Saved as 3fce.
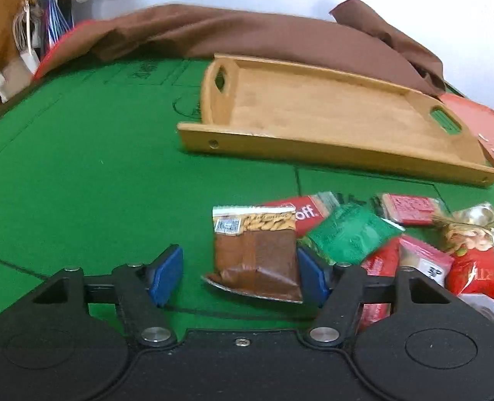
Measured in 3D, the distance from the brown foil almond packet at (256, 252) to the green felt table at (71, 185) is 17 centimeters.
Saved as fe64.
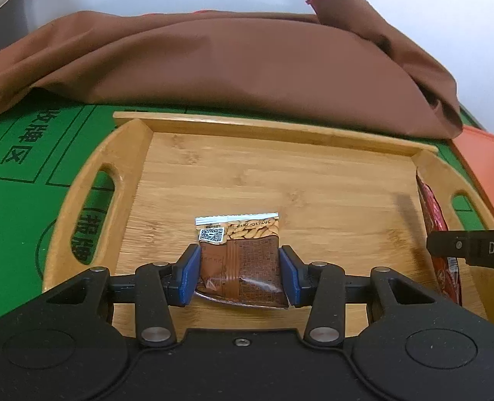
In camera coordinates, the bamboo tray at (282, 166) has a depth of 26 centimeters.
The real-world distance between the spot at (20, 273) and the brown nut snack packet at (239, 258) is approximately 17 centimeters.
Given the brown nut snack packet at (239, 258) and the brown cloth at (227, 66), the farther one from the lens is the brown cloth.
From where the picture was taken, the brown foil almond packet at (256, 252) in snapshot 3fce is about 15 centimeters away.
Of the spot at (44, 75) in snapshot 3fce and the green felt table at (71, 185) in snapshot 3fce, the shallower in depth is the green felt table at (71, 185) in snapshot 3fce.
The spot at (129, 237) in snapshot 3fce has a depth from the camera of 18 centimeters.
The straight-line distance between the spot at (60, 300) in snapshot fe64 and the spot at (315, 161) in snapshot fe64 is 25 centimeters.
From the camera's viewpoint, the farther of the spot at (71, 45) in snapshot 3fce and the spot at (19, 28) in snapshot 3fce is the spot at (19, 28) in snapshot 3fce.
